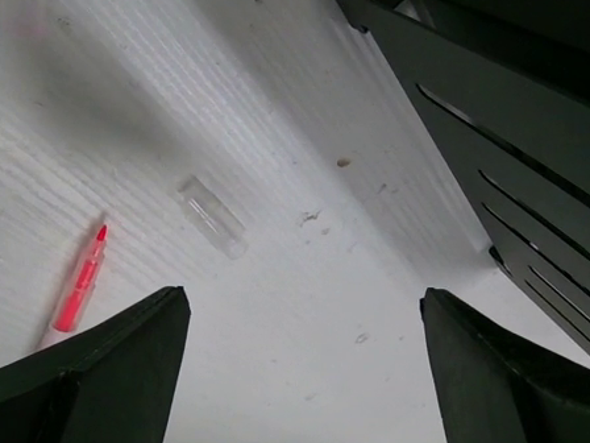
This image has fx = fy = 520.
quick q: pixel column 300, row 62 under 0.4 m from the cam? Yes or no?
Yes
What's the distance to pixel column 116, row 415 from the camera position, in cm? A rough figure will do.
Somewhere near 10 cm.
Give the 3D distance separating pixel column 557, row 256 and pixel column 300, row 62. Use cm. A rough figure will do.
My estimate is 11 cm.
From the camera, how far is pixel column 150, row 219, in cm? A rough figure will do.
Looks like 19 cm.
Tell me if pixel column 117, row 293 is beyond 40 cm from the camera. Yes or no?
No
